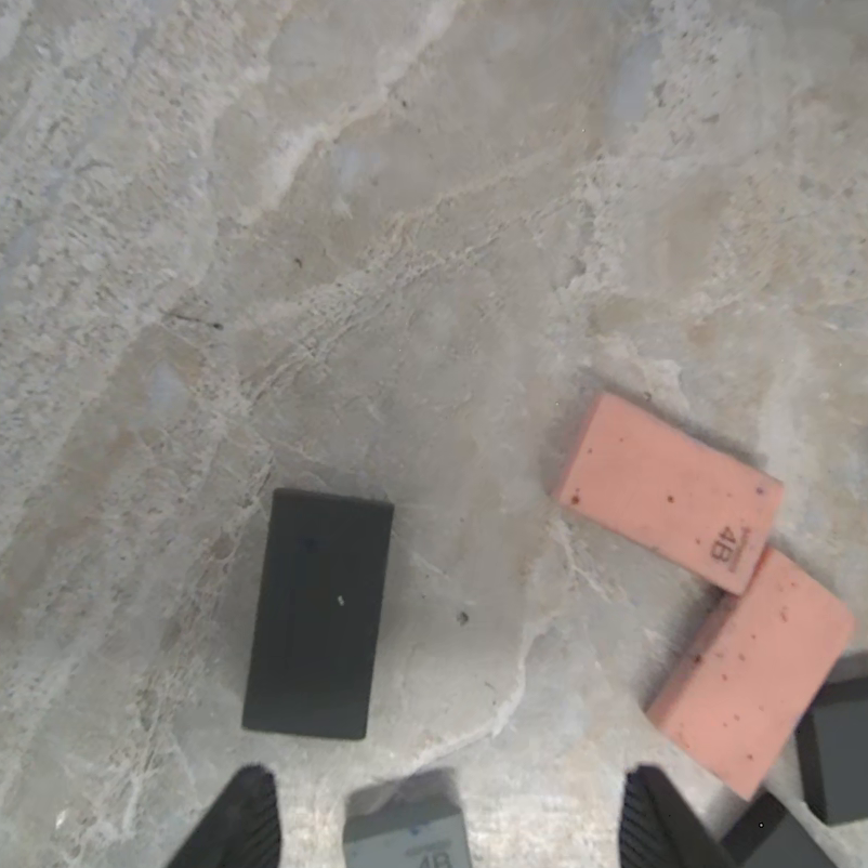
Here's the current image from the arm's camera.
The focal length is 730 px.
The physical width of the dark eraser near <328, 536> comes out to 24 millimeters.
